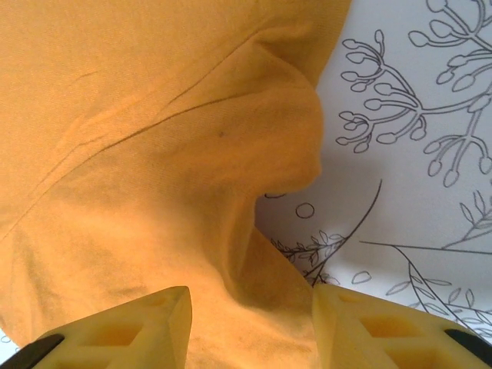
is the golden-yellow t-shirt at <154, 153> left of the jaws Yes.
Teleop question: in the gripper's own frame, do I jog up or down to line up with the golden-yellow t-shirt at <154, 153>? Up.
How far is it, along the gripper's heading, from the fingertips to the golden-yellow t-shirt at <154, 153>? 4.1 centimetres.
